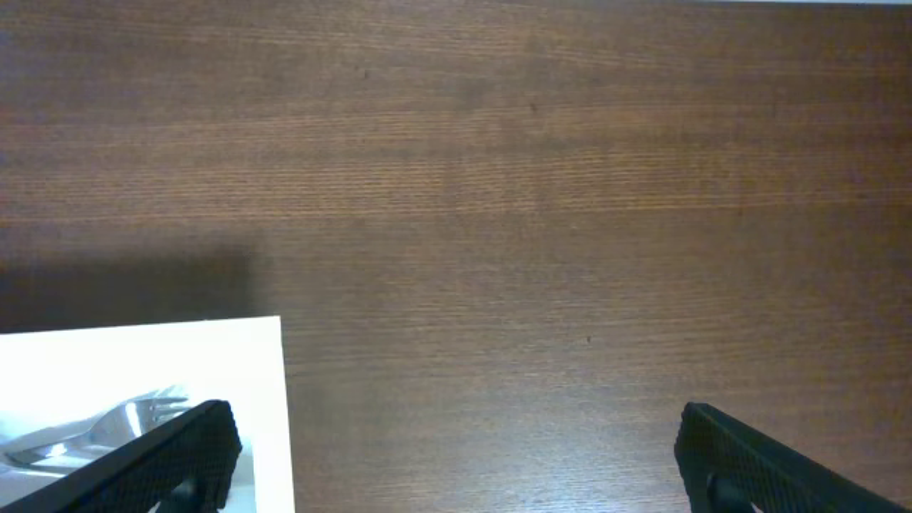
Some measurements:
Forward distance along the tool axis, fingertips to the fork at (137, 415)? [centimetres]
13.3
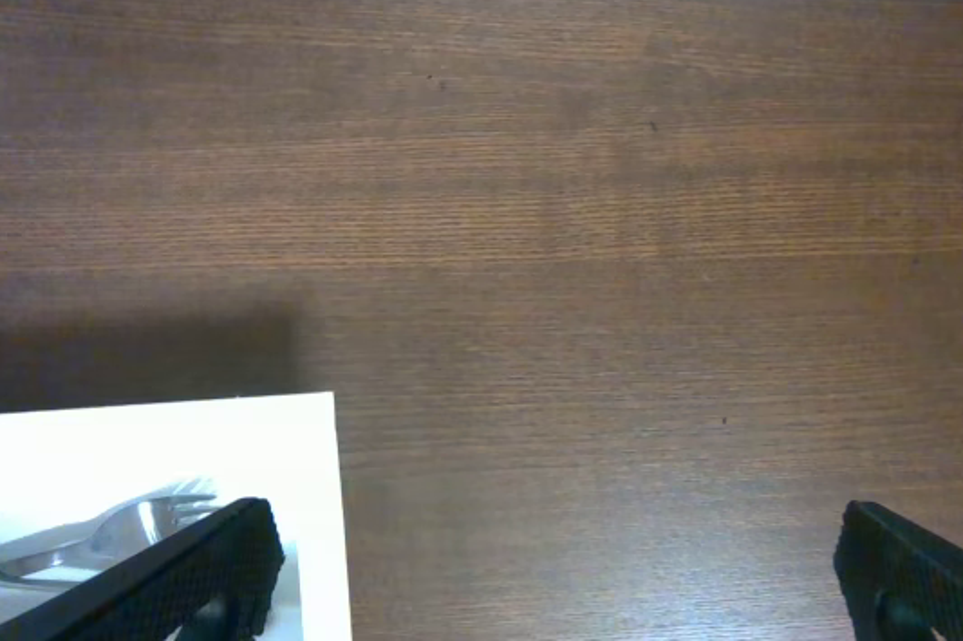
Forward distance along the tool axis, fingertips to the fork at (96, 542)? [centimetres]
12.6
